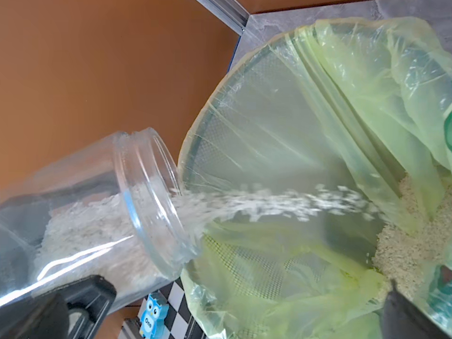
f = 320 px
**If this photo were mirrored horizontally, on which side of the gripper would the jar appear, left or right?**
right

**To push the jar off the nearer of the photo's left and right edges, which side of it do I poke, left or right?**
right

